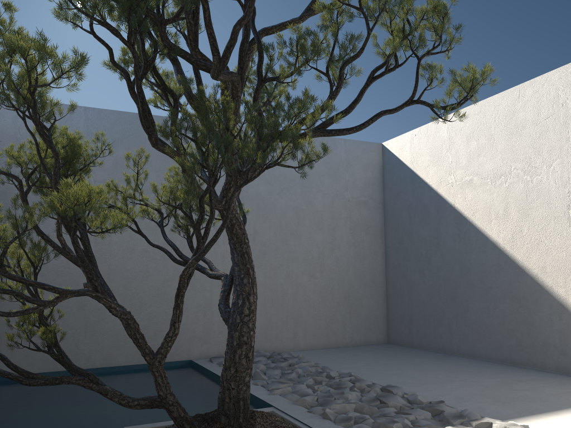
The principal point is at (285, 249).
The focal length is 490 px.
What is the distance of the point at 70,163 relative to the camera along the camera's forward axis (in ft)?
9.31

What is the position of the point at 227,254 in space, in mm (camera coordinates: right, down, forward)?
(-679, 61, 5804)

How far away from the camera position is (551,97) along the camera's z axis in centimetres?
452

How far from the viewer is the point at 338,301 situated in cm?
640

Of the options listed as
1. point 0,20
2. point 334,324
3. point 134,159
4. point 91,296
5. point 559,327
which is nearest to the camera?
point 91,296

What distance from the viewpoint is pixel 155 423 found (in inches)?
123

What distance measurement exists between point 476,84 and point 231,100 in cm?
115

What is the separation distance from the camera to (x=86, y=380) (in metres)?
2.53

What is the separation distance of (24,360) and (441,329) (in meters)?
4.49

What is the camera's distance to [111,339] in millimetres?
5202

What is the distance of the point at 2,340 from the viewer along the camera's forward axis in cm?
478

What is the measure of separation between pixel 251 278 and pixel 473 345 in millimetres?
3487

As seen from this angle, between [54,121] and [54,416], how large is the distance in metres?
2.32

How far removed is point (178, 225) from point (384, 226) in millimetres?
4001

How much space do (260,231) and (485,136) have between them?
8.94 ft

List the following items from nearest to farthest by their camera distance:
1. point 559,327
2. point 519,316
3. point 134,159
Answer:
point 134,159 < point 559,327 < point 519,316

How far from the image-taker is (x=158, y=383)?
8.18 ft

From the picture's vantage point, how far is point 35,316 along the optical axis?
8.81 feet

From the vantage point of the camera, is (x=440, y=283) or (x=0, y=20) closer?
(x=0, y=20)

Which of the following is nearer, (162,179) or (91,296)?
(91,296)

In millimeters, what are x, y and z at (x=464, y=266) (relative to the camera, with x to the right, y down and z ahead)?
(1981, 181, 5449)

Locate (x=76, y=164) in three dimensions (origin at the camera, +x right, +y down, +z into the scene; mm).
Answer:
(-1187, -486, 2796)

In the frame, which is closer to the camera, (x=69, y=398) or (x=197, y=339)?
(x=69, y=398)
